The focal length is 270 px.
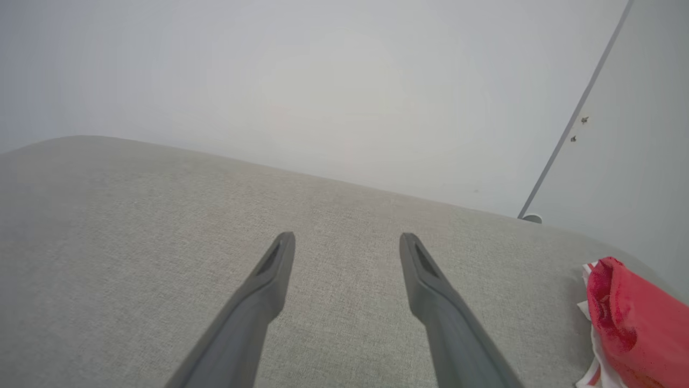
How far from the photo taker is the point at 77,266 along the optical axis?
22.8 cm

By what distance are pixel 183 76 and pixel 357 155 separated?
379mm

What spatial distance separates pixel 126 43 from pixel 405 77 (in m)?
0.54

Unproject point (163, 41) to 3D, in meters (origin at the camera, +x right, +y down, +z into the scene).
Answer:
(-0.337, -0.285, 0.484)

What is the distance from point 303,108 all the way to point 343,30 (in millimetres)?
151

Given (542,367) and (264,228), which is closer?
(542,367)

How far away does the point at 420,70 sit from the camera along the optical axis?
459mm

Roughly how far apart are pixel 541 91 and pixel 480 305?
42.0 centimetres

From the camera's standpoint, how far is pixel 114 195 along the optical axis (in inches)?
12.62

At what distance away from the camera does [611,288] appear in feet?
0.68

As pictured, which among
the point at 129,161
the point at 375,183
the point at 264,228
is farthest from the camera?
the point at 375,183

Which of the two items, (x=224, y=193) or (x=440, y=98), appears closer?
(x=224, y=193)

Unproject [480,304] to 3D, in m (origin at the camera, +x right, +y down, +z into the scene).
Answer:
(0.121, 0.098, 0.231)

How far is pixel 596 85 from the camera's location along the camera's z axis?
0.43 meters

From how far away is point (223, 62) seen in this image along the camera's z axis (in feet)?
1.61

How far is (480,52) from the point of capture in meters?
0.43

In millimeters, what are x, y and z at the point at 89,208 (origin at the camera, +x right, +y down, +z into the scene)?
(-296, 17, 299)

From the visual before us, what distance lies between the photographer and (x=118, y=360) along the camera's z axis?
171 mm

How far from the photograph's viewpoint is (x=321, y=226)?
0.30 metres

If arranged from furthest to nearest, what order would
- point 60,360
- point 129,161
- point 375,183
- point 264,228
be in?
point 375,183
point 129,161
point 264,228
point 60,360

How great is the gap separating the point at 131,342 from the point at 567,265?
417mm

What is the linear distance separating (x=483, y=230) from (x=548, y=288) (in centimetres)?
9.0

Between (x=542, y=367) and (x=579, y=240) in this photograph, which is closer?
(x=542, y=367)
